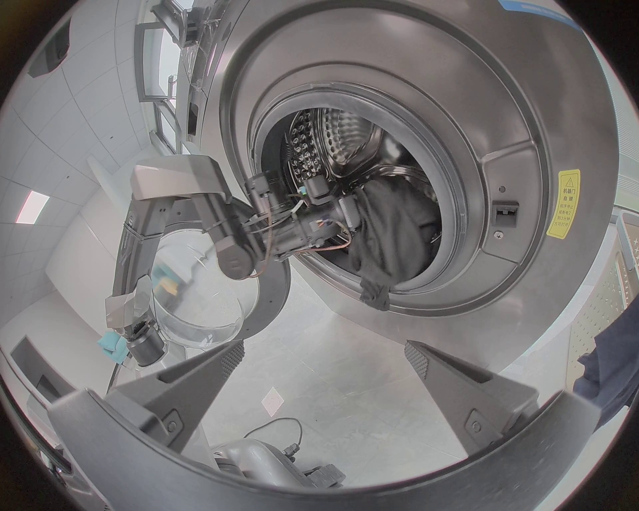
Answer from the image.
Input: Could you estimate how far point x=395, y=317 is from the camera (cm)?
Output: Approximately 33.7 cm.
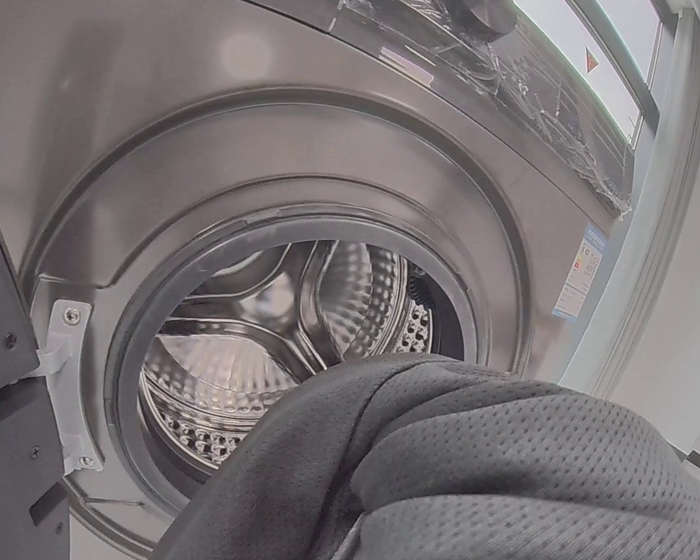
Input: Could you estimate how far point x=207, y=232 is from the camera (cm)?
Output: Approximately 18.5 cm.
